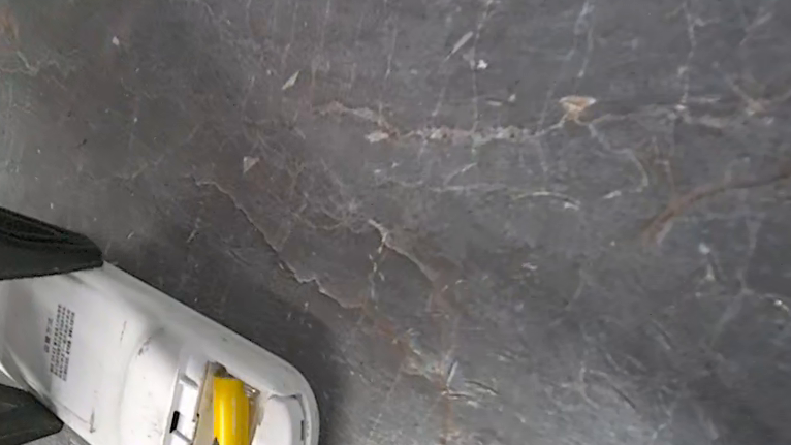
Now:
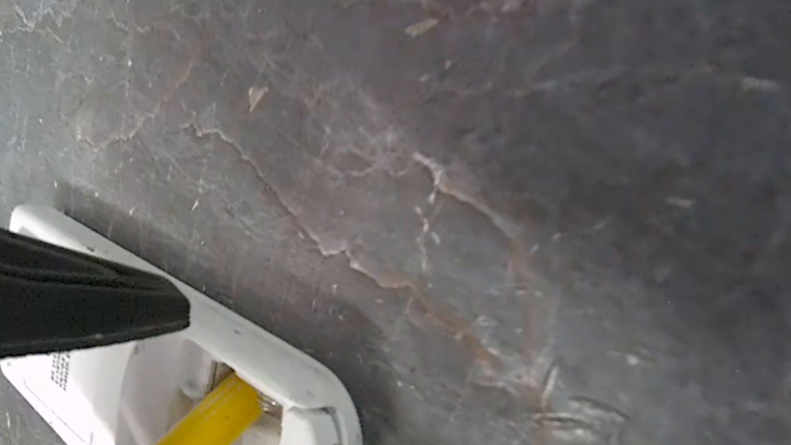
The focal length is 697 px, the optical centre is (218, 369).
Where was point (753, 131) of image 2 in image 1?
[568, 231]
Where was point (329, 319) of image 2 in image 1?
[301, 327]
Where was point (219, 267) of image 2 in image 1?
[211, 286]
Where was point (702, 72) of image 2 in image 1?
[543, 195]
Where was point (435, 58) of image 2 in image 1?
[385, 159]
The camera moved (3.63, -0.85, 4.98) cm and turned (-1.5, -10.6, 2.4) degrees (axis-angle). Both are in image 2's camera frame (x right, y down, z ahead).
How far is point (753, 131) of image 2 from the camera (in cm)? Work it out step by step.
Same point in image 1: (568, 231)
Lens distortion: small, but non-square pixels can throw off triangulation
Depth ≈ 8.4 cm
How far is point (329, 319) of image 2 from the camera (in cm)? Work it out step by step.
Same point in image 1: (301, 327)
Lens distortion: small
Corrected for the turn = (301, 327) rotated by (1.5, 10.6, -2.4) degrees = (434, 300)
Parallax in x = 434 − 329 = 105 px
Pixels from centre = 434 − 218 = 216 px
Depth = (focal length × move right − pixels from centre × move ahead) / parallax = (697 × 3.63 − 216 × 4.98) / 105 = (2530.11 − 1075.68) / 105 = 1454.43 / 105 = 13.9 cm
